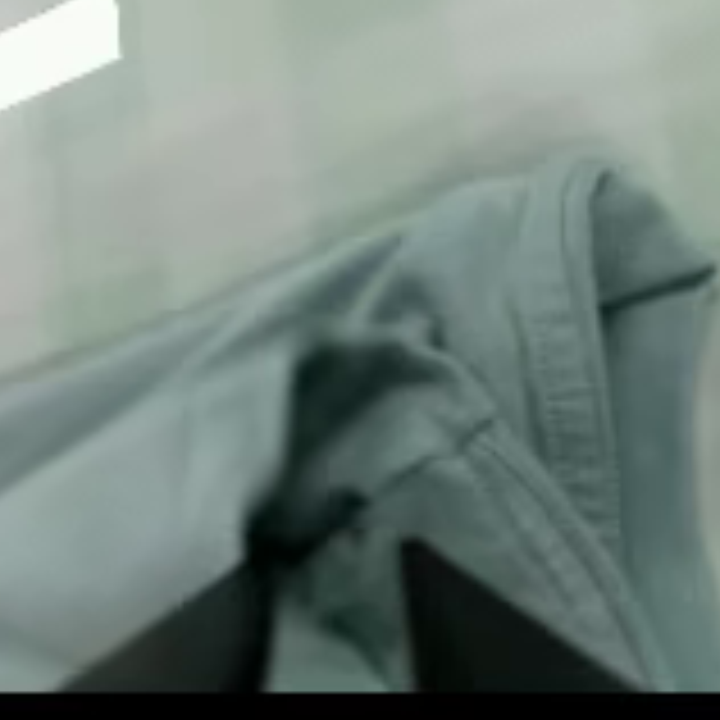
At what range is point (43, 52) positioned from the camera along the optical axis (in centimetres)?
30.4

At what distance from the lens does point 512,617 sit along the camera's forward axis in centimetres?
15.7

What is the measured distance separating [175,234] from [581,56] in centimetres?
11.2

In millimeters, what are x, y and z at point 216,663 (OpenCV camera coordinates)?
(-19, 40, 138)

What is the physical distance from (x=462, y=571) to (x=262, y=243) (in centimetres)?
11.4

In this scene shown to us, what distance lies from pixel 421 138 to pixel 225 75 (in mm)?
59

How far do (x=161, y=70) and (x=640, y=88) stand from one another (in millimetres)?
125

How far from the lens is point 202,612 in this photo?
0.156 m

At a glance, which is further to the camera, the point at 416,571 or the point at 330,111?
the point at 330,111

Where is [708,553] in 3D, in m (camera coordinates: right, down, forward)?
(0.066, 0.037, 0.199)

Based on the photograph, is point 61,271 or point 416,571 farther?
point 61,271

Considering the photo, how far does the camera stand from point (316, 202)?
256 millimetres

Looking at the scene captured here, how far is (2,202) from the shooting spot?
0.295 metres

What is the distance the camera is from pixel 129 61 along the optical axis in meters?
0.281

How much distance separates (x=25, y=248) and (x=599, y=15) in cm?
16.8

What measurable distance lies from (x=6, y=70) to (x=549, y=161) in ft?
0.563

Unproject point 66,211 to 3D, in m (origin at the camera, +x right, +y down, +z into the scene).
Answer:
(-0.082, -0.042, 0.291)

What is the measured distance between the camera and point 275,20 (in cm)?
26.2

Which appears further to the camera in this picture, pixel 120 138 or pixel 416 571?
pixel 120 138

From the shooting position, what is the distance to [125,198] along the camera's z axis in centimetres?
28.2

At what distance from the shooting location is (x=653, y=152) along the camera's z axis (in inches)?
8.63
